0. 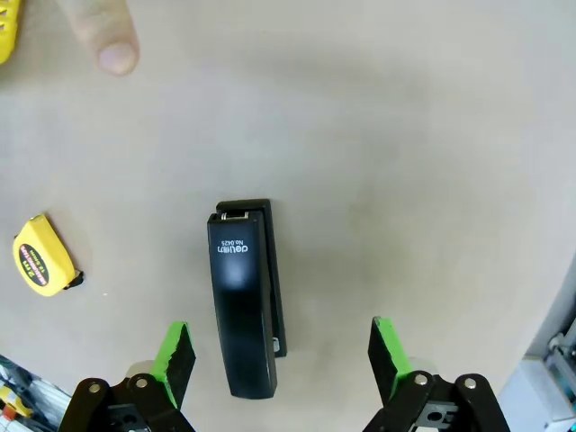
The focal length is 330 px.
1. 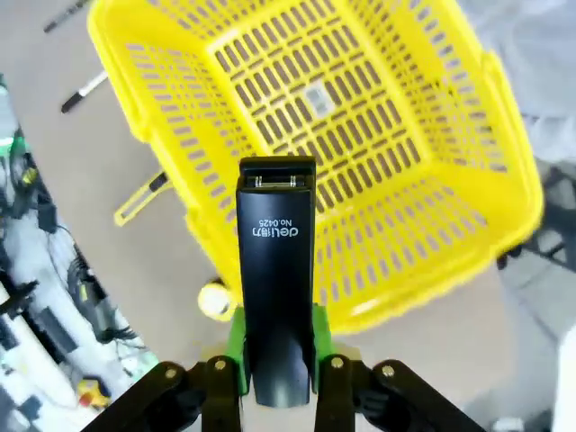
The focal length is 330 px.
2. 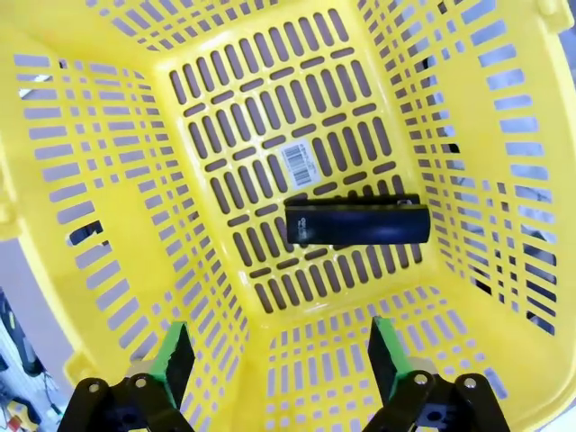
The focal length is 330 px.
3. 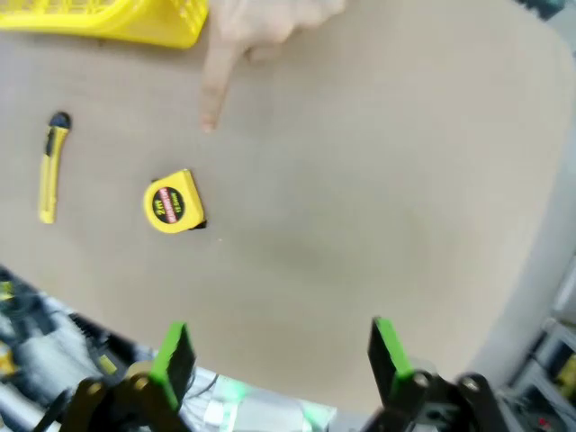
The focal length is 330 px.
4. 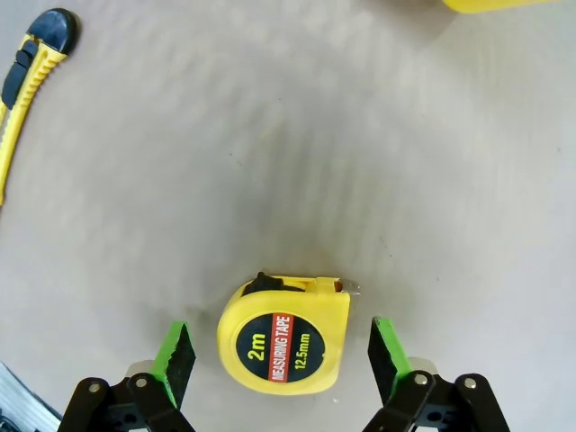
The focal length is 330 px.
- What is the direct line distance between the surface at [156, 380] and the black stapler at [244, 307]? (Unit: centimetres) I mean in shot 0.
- 8.3 cm
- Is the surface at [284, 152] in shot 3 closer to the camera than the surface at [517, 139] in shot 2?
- No
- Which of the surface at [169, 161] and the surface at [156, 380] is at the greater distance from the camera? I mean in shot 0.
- The surface at [169, 161]
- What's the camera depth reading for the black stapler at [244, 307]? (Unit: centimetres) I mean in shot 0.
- 17.0 cm
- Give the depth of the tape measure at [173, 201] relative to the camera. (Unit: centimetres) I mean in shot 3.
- 32.0 cm
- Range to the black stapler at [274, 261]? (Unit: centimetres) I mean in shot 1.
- 11.0 cm
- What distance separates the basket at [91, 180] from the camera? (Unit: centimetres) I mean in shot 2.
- 16.4 cm
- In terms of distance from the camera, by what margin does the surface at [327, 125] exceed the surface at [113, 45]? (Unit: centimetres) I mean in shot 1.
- 17.2 cm
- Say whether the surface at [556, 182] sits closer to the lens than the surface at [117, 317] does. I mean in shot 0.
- Yes
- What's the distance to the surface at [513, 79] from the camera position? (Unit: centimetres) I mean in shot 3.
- 29.7 cm
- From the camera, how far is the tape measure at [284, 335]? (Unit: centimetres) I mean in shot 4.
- 13.4 cm
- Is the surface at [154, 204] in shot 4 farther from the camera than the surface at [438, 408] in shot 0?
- Yes
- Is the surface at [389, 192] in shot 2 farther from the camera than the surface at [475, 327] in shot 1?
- No
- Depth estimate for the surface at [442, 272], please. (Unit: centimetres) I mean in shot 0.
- 20.4 cm
